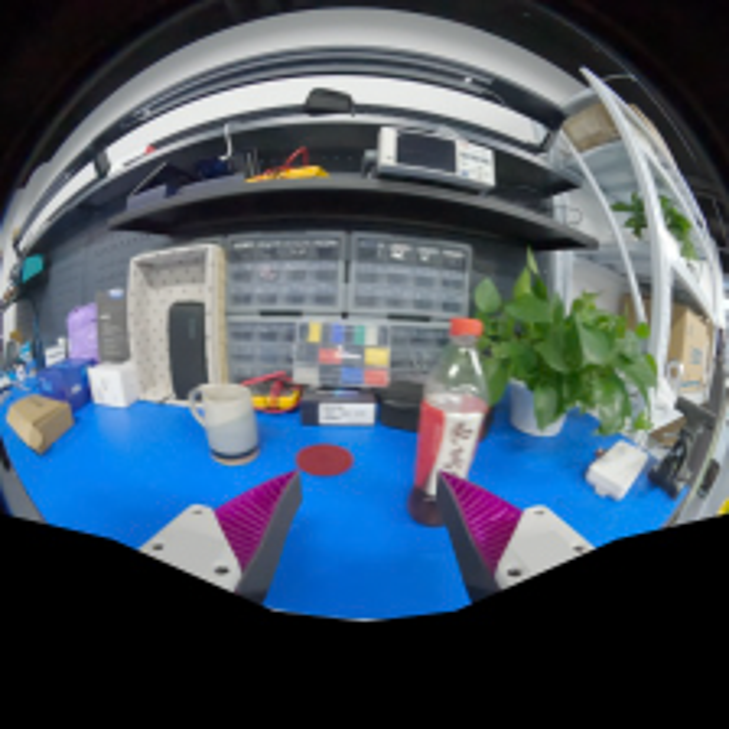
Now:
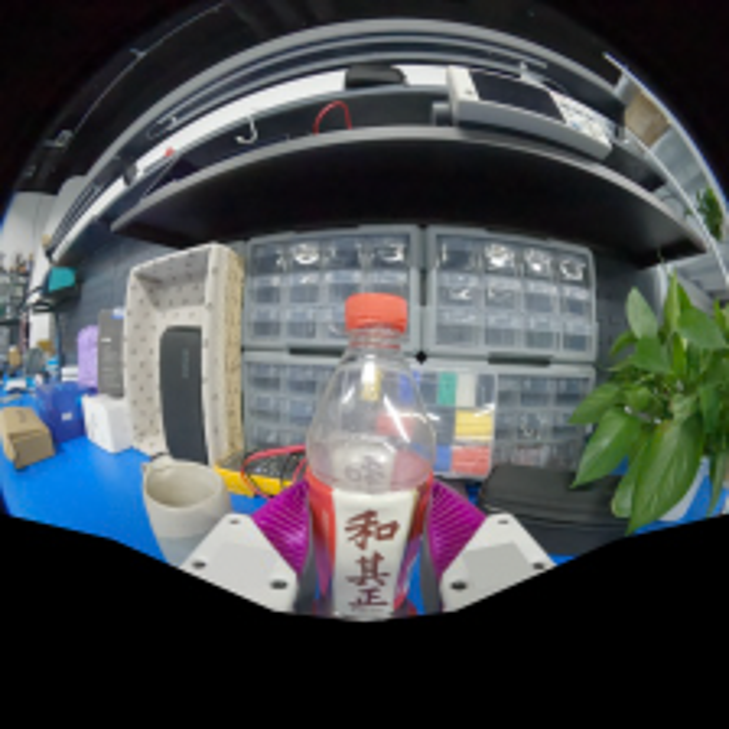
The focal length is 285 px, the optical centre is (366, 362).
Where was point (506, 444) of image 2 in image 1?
[400, 370]
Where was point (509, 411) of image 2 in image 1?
[402, 350]
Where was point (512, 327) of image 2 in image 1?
[404, 297]
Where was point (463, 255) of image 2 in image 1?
[374, 251]
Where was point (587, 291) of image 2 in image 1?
[462, 273]
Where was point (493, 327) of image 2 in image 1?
[390, 297]
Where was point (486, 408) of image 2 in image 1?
[384, 347]
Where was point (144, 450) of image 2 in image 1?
[150, 399]
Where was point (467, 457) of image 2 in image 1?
[373, 375]
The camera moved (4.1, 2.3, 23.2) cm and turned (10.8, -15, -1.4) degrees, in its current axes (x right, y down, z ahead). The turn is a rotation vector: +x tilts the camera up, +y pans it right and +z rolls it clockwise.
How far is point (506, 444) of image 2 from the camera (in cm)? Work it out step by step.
Match in image 1: (400, 370)
Lens distortion: too large to triangulate
Estimated depth ≈ 37.0 cm
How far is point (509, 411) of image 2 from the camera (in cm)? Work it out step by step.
Match in image 1: (402, 350)
Lens distortion: too large to triangulate
Estimated depth ≈ 36.7 cm
